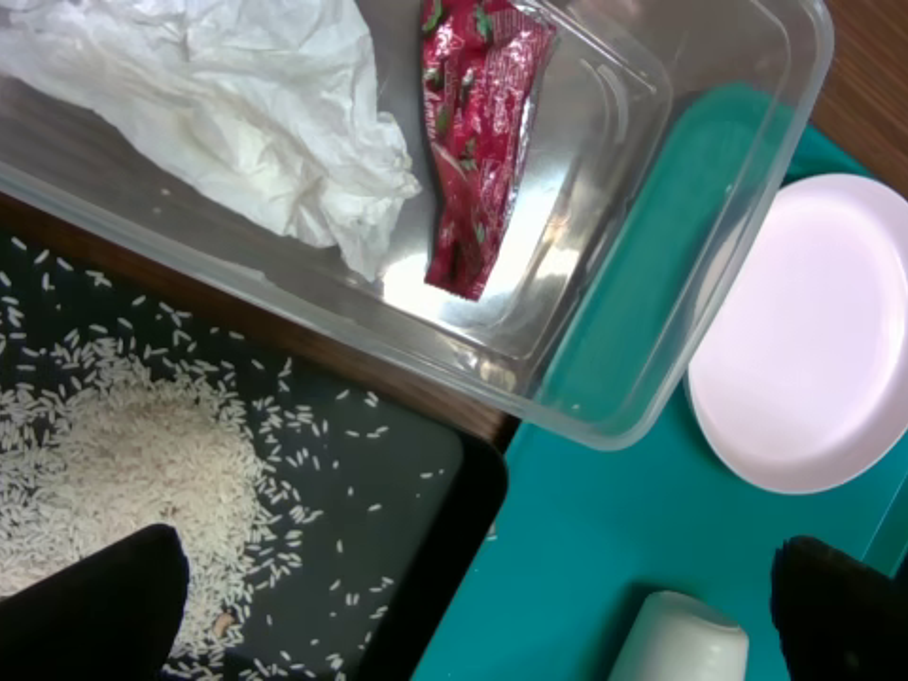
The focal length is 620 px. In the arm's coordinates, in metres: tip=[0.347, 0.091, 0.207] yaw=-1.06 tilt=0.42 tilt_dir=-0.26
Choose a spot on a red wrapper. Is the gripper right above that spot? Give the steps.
Red wrapper: pixel (487, 44)
Spot straight below the gripper: (350, 347)
Error right in the picture ≈ 0.055 m
Error up in the picture ≈ 0.132 m
Picture right, in the arm's axes = (cos(yaw), sin(yaw)) = (cos(-1.06), sin(-1.06)) = (0.489, -0.872)
Picture up, in the arm's axes = (-sin(yaw), cos(yaw)) = (0.872, 0.489)
Move = error right × picture right + error up × picture up = 0.055 × (0.489, -0.872) + 0.132 × (0.872, 0.489) = (0.142, 0.017) m
Goal = tip + move = (0.347, 0.091) + (0.142, 0.017) = (0.489, 0.108) m
Length of the move = √(0.142² + 0.017²) = 0.143 m
Lined up (within 0.02 m)? 0.143 ≥ 0.02, so no
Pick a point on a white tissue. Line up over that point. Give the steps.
White tissue: pixel (229, 82)
Spot straight below the gripper: (350, 347)
Error right in the picture ≈ -0.045 m
Error up in the picture ≈ 0.109 m
Picture right, in the arm's axes = (cos(yaw), sin(yaw)) = (cos(-1.06), sin(-1.06)) = (0.489, -0.872)
Picture up, in the arm's axes = (-sin(yaw), cos(yaw)) = (0.872, 0.489)
Move = error right × picture right + error up × picture up = -0.045 × (0.489, -0.872) + 0.109 × (0.872, 0.489) = (0.073, 0.093) m
Goal = tip + move = (0.347, 0.091) + (0.073, 0.093) = (0.420, 0.184) m
Length of the move = √(0.073² + 0.093²) = 0.118 m
Lined up before the move (within 0.02 m)? 0.118 ≥ 0.02, so no
